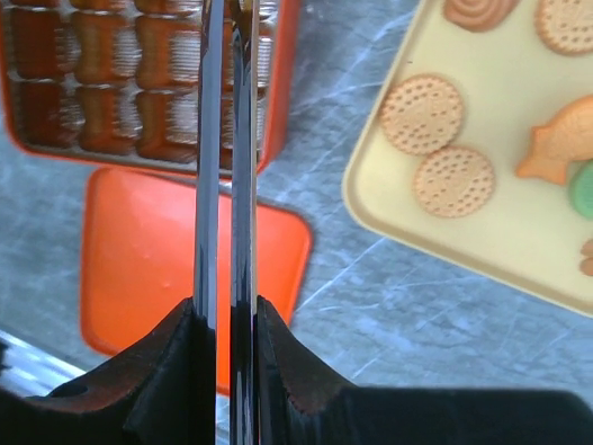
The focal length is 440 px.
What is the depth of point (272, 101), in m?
0.272
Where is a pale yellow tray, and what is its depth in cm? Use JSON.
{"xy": [523, 240], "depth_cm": 29.9}
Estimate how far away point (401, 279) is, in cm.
33.4
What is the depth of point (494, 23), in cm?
25.1
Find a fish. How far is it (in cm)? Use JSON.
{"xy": [562, 143], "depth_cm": 26.0}
